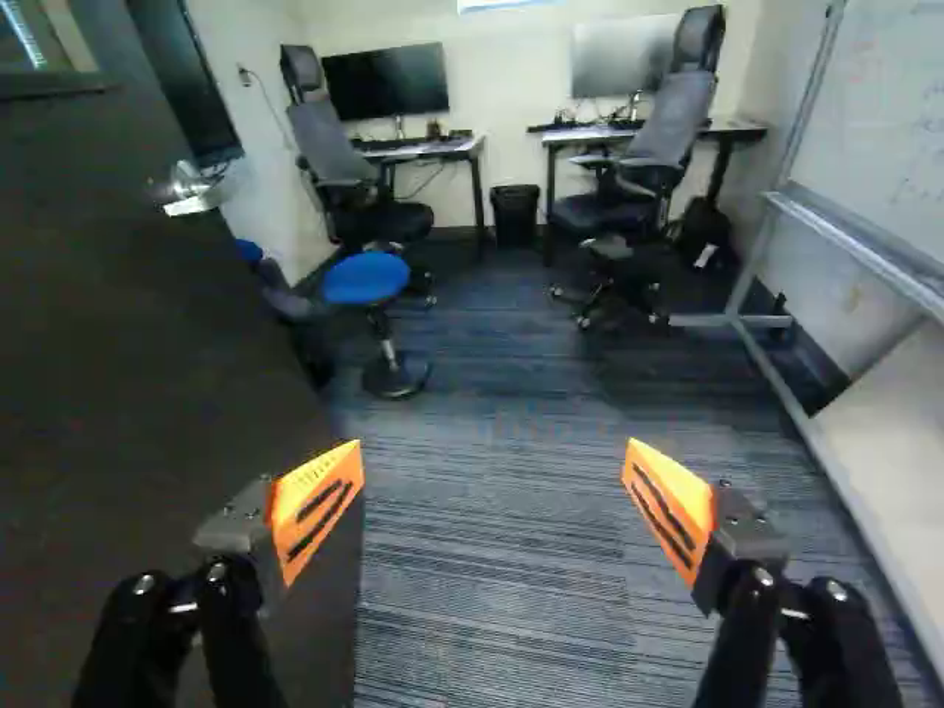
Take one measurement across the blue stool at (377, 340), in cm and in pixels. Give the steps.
True span ≈ 61.0 cm
Endpoints: (359, 253), (390, 399)
Apparent span = √((390 - 359)² + (399 - 253)²) = 149 px
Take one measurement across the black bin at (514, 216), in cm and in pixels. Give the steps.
True span ≈ 31.7 cm
Endpoints: (494, 216), (536, 216)
Apparent span = 536 - 494 = 42 px
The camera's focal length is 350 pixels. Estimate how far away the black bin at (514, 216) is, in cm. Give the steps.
Distance = focal length × true span / apparent span = 350 × 31.7 / 42 = 264.2 cm
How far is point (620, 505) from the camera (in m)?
1.132
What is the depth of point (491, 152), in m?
2.643
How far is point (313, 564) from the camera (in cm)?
84.4
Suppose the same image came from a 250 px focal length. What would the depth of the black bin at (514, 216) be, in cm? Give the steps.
Distance = focal length × true span / apparent span = 250 × 31.7 / 42 = 188.7 cm
